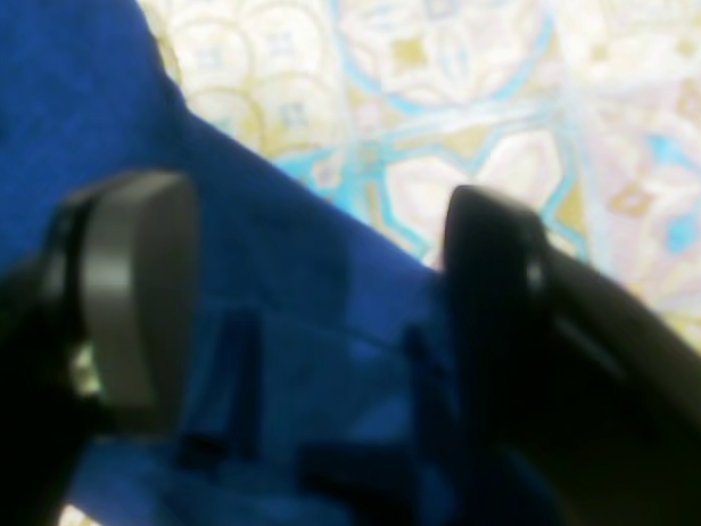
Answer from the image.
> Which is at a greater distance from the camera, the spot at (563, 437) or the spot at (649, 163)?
the spot at (649, 163)
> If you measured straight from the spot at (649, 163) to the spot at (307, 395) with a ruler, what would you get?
155 mm
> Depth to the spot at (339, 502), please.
216 mm
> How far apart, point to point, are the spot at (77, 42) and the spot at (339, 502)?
191 mm
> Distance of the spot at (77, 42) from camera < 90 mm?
no
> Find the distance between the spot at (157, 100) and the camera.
224 mm
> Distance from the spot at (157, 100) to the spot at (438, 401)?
148 mm
